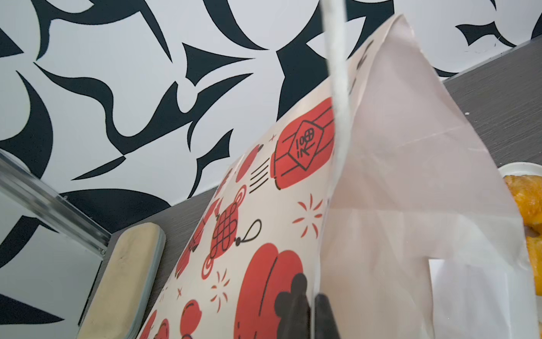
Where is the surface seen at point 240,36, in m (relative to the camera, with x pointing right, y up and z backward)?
(-0.047, 0.208, -0.437)

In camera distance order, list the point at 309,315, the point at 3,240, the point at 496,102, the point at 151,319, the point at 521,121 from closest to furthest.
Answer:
the point at 309,315
the point at 151,319
the point at 521,121
the point at 496,102
the point at 3,240

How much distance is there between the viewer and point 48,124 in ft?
1.55

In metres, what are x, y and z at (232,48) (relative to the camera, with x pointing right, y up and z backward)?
(-0.060, 0.191, -0.445)

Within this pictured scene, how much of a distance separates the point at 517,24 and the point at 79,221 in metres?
0.99

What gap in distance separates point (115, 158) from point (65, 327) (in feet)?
0.91

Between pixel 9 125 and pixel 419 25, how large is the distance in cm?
72.0

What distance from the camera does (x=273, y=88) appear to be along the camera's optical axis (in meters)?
0.49

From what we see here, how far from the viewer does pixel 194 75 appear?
0.46 m

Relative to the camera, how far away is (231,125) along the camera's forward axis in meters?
0.52

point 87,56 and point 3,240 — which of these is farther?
point 3,240

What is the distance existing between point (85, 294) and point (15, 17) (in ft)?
1.44

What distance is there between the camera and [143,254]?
436 mm

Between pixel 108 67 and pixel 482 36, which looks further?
pixel 482 36

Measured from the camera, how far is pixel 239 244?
14.8cm

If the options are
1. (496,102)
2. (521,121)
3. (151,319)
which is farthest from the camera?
(496,102)

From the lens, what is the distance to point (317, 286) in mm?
91

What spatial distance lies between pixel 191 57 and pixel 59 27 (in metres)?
0.17

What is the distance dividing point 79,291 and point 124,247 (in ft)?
0.59

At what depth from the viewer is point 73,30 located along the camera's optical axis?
40.4 centimetres

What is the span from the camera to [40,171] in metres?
0.52

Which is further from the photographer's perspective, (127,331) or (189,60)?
(189,60)

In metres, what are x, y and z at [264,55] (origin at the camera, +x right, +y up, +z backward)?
(-0.007, 0.189, -0.458)
